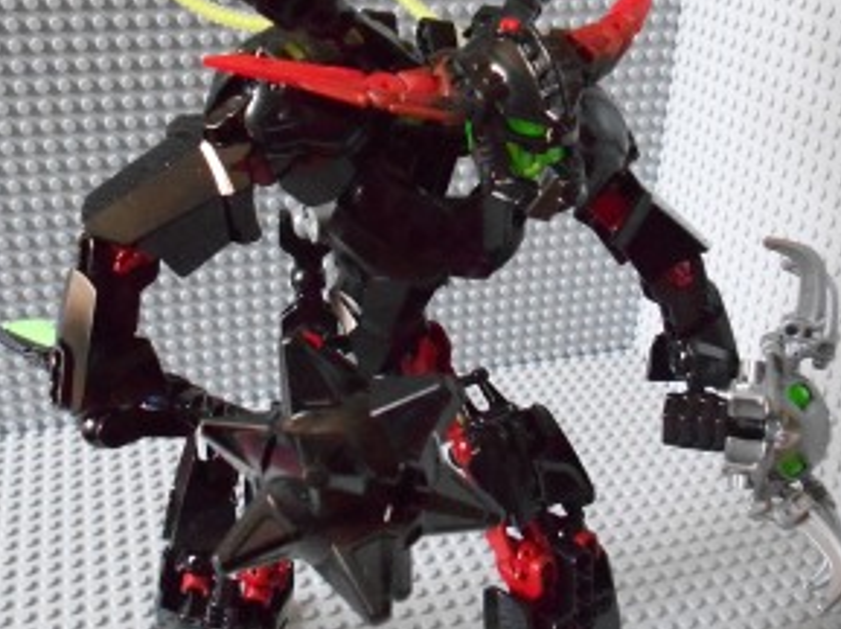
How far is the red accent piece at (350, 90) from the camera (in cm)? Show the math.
Endpoints: (203, 64), (455, 98)
True size: about 6.0 cm
Size in the image = sqrt((455 - 203)^2 + (98 - 64)^2) = 254 px
Focal length: about 980 px
Depth = focal length * true size / size in the image = 980 * 6.0 / 254 = 23.1 cm
